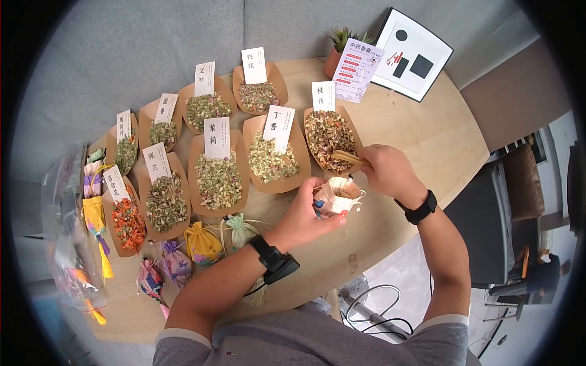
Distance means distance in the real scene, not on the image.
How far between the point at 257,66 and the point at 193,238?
42.2cm

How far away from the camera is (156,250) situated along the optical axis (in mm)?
296

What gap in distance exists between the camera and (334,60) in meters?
0.408

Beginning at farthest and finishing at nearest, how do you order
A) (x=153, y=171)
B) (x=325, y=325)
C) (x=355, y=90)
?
(x=355, y=90) > (x=153, y=171) > (x=325, y=325)

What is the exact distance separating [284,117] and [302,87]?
14.3cm

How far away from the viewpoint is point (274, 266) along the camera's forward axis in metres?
0.306

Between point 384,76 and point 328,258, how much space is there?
0.560m

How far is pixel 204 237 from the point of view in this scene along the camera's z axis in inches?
12.30

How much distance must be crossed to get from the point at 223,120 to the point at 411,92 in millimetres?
612

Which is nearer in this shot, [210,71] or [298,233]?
[298,233]

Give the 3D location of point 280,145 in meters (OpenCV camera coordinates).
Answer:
(-0.035, -0.092, 0.389)

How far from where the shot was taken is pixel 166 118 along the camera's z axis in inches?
13.79

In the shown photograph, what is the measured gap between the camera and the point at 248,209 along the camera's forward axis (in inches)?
14.06

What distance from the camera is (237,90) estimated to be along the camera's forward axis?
391 millimetres

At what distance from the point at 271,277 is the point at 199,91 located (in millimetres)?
455

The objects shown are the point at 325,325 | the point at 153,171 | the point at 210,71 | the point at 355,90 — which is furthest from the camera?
the point at 355,90

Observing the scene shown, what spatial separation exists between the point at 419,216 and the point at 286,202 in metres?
0.253

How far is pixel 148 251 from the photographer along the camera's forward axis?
29.4 cm

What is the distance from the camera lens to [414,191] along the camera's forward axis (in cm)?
26.1

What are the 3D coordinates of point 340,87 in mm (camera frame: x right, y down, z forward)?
(112, -262, 425)

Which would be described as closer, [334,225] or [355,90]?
[334,225]

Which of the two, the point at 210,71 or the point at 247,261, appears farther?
the point at 210,71

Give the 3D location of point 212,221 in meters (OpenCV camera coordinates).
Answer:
(-0.167, 0.065, 0.342)
